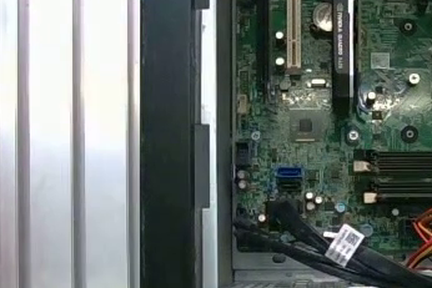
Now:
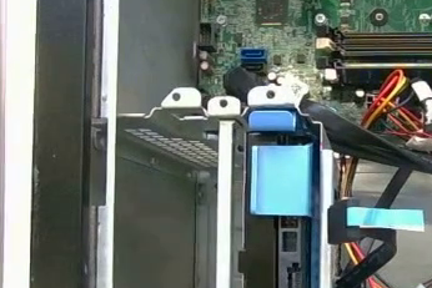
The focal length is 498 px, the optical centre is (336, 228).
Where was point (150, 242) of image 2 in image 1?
out of view
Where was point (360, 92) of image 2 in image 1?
[395, 211]
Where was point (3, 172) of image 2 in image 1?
[29, 282]
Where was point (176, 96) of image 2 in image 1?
out of view
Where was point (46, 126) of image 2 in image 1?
out of view
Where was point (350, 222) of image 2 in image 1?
out of view
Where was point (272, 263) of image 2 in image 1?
out of view
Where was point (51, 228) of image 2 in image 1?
out of view
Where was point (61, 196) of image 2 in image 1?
out of view
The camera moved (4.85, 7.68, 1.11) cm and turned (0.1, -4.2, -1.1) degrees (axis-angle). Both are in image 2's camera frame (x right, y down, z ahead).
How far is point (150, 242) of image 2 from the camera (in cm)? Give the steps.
Same point in image 1: out of view, so can't triangulate
Depth ≈ 26.4 cm
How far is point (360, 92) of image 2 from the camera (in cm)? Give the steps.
Same point in image 1: (395, 211)
Lens distortion: small
Corrected for the turn = (395, 211) rotated by (-0.1, 4.2, 1.1) degrees = (433, 213)
Parallax in y = 213 − 92 = 121 px
Pixels from centre = 213 − 228 = -15 px
Depth = (focal length × move down − pixels from centre × move ahead) ÷ parallax = (498 × 7.68 − (-15) × 1.11) ÷ 121 = (3824.64 − (-16.65)) ÷ 121 = 3841.29 ÷ 121 = 31.7 cm
